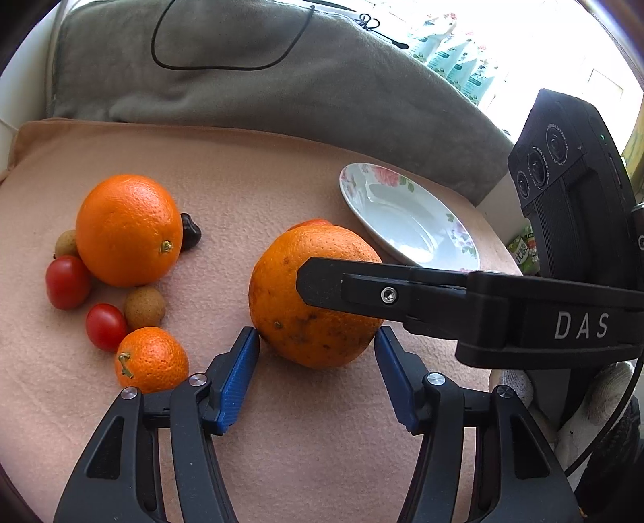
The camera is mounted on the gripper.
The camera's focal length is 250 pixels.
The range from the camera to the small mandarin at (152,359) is 0.077 m.
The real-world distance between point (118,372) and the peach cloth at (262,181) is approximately 0.208 m.
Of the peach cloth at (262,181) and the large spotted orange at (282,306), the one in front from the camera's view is the large spotted orange.
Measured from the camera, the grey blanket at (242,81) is 0.209 m away.
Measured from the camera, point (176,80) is 0.187 m away.
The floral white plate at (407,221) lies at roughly 0.280 m from the camera.
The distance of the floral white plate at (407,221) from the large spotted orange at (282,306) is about 0.225 m.
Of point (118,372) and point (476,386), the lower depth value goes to point (118,372).
